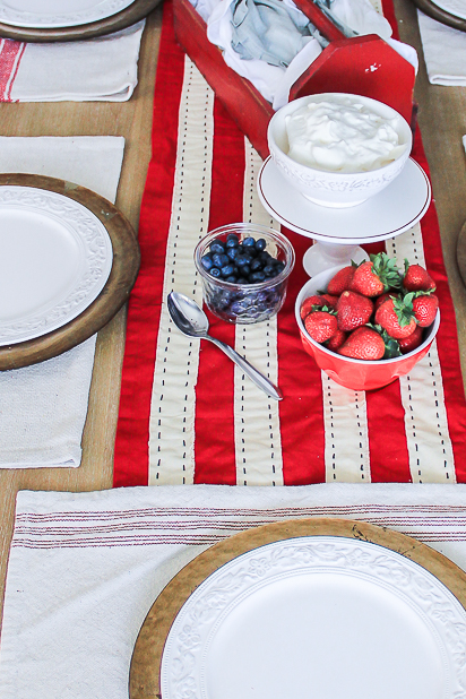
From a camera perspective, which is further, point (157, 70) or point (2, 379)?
point (157, 70)

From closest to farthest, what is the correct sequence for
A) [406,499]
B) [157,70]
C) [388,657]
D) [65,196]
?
[388,657], [406,499], [65,196], [157,70]

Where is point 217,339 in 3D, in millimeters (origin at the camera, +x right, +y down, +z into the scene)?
(-15, -9, 853)

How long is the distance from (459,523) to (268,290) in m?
0.28

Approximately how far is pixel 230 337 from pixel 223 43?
401mm

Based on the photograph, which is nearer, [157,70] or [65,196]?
[65,196]

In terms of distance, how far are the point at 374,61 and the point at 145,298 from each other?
36 cm

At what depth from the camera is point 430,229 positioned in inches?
37.8

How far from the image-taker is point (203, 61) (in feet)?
3.77

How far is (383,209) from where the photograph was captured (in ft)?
2.79

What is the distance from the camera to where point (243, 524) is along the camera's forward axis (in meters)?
0.71

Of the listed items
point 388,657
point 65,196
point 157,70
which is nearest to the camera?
point 388,657

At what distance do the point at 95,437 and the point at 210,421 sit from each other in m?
0.11

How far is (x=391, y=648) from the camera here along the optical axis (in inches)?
23.9

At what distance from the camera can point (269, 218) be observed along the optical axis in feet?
3.23

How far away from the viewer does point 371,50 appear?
36.0 inches

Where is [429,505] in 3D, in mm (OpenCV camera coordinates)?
(166, 131, 719)

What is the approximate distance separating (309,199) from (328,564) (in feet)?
1.20

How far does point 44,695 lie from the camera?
614mm

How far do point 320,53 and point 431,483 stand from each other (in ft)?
1.57

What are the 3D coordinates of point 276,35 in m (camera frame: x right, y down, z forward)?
(0.05, -0.37, 1.02)

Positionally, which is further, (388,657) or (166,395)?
(166,395)

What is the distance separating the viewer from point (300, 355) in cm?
84
